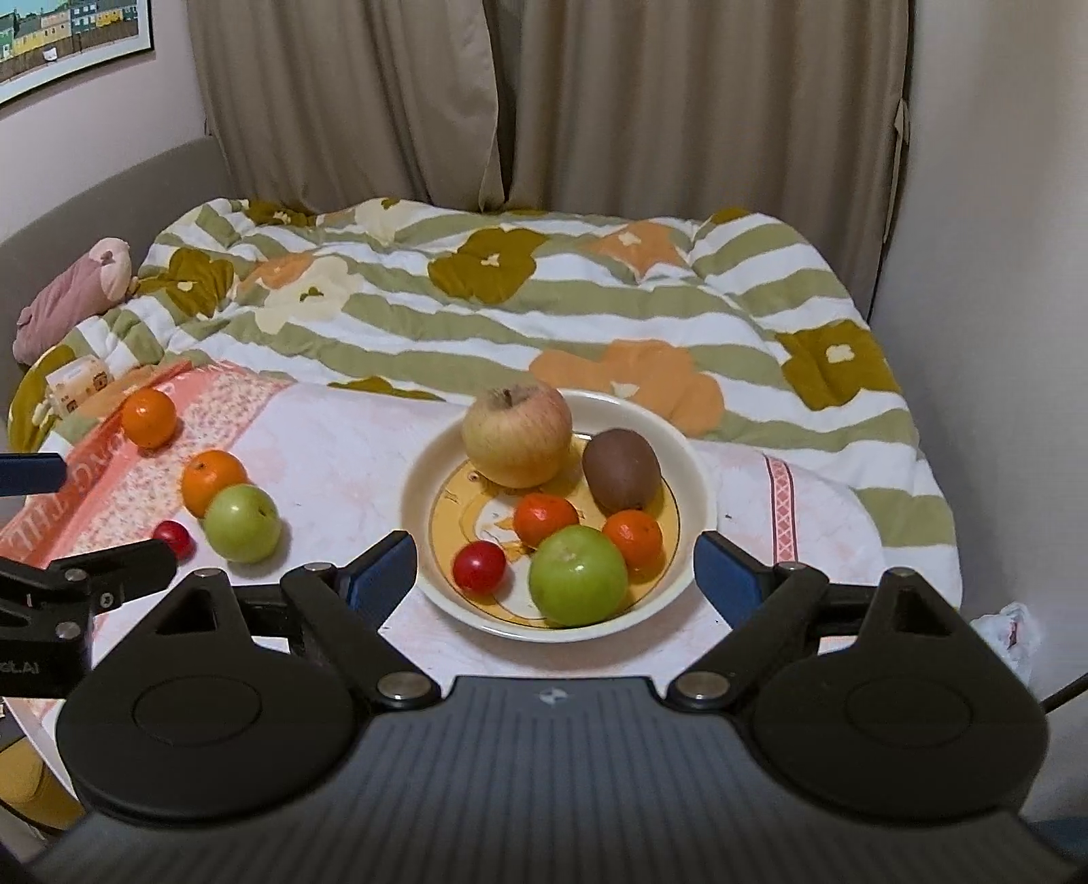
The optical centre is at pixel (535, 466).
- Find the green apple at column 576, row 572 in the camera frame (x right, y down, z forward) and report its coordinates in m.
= (0.013, 0.077, 0.248)
